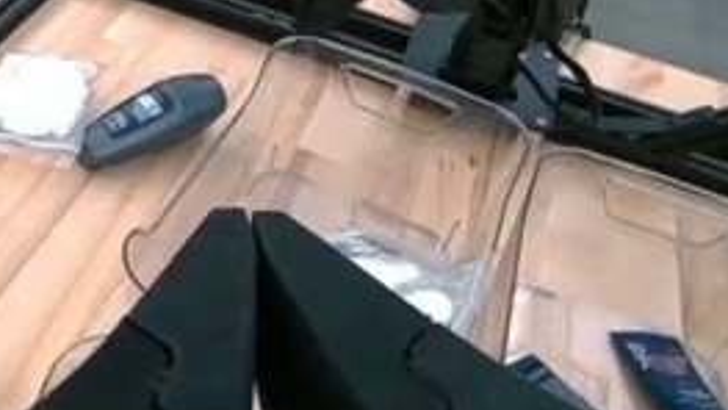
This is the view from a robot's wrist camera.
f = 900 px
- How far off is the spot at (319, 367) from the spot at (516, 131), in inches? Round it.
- The distance of the spot at (516, 131) from the spot at (319, 367) is about 27 inches.
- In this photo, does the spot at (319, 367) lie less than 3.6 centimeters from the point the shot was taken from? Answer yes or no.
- no
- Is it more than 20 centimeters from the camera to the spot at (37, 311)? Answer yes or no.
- yes
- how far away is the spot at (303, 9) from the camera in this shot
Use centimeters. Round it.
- Along the camera's viewing axis, the spot at (303, 9) is 57 centimeters out.
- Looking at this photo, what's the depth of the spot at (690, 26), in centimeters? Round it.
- The distance between the lens and the spot at (690, 26) is 297 centimeters.
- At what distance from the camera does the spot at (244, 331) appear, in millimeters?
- In this image, the depth of the spot at (244, 331) is roughly 76 millimeters.
